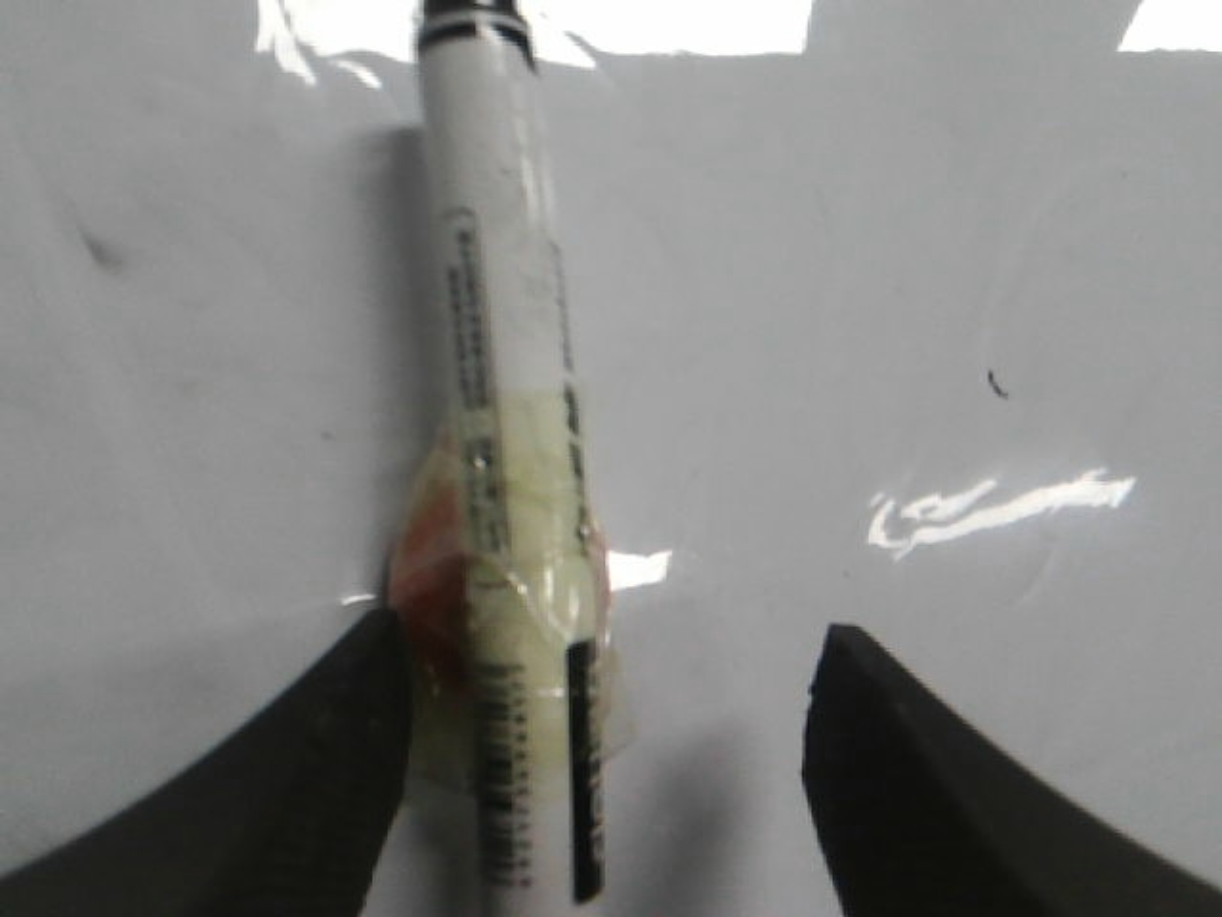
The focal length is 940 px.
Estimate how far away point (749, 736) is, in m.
0.14
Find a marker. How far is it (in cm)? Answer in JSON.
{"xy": [531, 593], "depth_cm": 10.7}
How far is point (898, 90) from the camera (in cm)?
16.2
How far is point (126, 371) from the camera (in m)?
0.12
